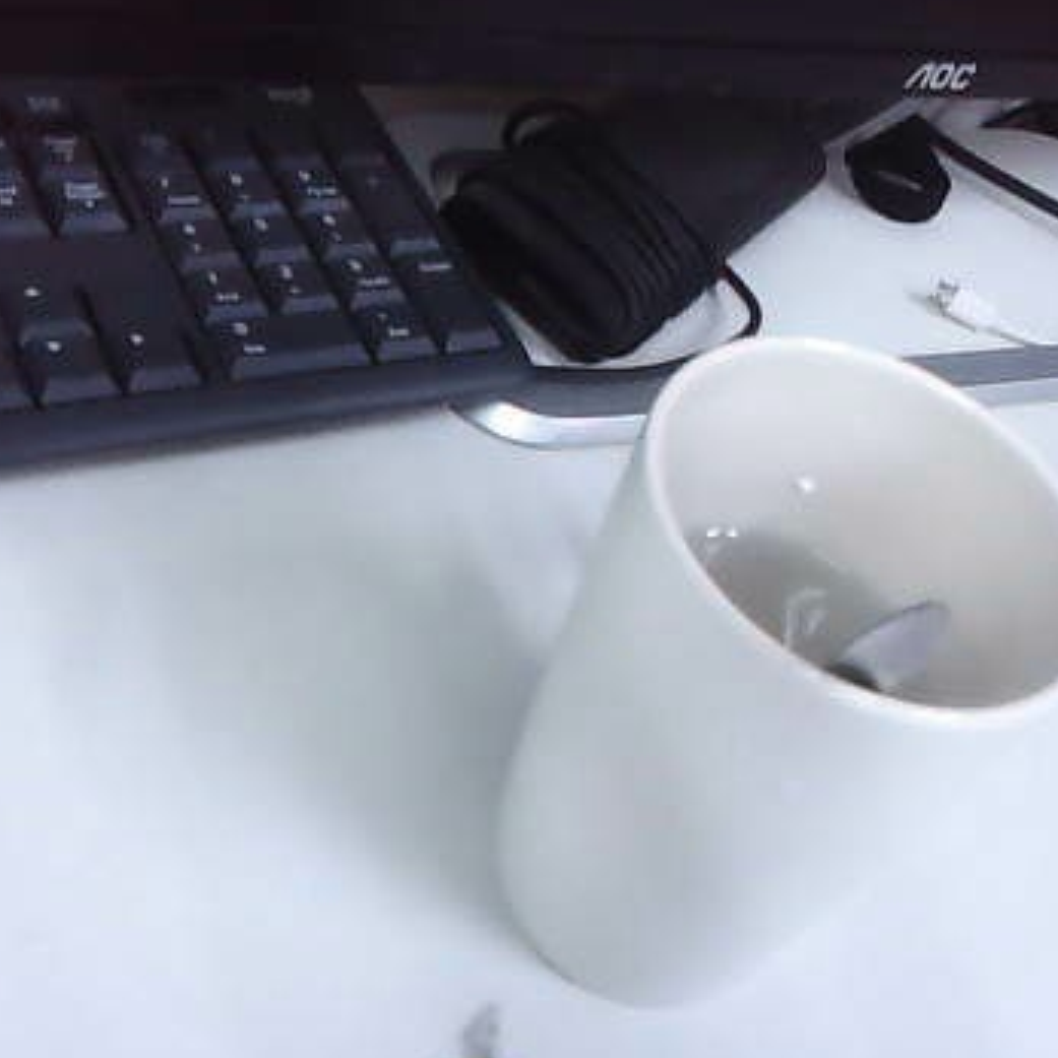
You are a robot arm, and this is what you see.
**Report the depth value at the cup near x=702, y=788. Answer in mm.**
Approx. 220 millimetres

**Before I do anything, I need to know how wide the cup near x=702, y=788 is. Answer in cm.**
Approx. 6.5 centimetres

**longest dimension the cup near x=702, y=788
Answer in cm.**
Approx. 13.8 centimetres

